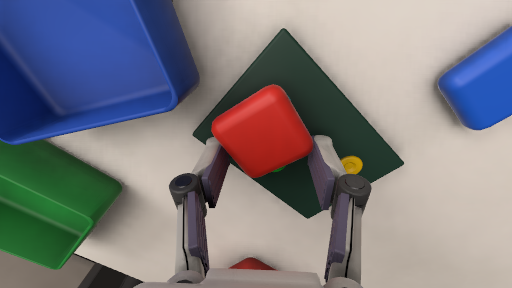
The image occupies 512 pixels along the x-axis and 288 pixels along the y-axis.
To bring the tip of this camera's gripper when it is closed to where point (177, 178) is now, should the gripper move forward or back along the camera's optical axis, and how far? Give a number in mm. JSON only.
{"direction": "back", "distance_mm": 32}

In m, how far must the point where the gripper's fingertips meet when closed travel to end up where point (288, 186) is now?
0.055

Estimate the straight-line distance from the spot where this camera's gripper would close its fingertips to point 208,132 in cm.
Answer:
5.2

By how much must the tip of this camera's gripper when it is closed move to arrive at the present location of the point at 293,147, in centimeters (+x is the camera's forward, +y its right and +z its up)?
(-1.3, 1.5, 0.9)

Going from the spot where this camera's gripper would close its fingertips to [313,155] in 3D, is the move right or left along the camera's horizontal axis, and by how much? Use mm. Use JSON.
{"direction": "right", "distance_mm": 29}

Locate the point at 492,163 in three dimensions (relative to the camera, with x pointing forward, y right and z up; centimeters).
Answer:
(16.7, 19.7, -1.6)

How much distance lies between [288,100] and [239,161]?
50 mm

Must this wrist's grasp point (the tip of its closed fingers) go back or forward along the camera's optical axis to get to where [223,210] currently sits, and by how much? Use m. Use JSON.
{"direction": "forward", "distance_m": 0.084}

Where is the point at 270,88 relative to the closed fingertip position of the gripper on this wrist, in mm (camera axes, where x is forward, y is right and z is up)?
(-26, 0, 41)

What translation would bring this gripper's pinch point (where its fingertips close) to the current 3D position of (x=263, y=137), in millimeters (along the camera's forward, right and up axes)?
(-16, -3, 15)

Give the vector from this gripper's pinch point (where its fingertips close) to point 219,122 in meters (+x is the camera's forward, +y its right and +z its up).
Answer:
(-0.016, -0.030, 0.024)

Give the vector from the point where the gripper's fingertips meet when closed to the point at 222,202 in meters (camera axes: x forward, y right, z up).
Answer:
(0.077, -0.044, -0.052)

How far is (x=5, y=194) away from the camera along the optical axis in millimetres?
224

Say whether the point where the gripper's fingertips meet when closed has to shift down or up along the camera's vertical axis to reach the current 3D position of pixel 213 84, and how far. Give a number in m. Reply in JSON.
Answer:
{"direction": "up", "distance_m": 0.054}

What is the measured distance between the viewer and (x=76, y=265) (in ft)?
5.419

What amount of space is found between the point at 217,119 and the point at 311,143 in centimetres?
6.0

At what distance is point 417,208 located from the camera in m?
0.200

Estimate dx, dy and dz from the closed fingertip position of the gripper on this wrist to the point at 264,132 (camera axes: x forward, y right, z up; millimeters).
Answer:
(-18, -3, 17)

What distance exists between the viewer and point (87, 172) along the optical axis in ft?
0.616

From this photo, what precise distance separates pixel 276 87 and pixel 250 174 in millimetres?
60
